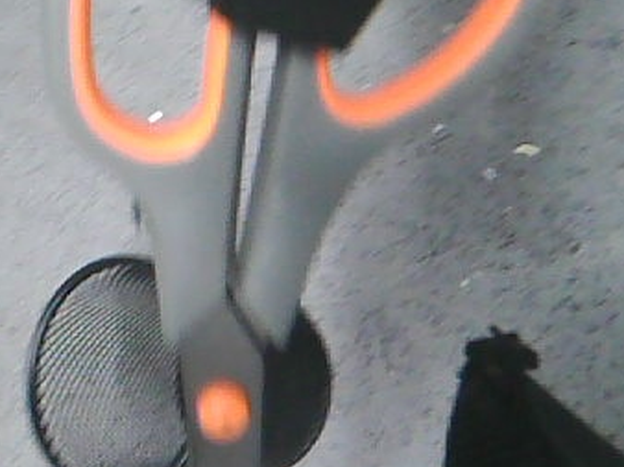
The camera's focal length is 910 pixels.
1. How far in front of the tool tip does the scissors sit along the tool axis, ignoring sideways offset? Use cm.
3.6 cm
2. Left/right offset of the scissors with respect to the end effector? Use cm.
right 0.2 cm
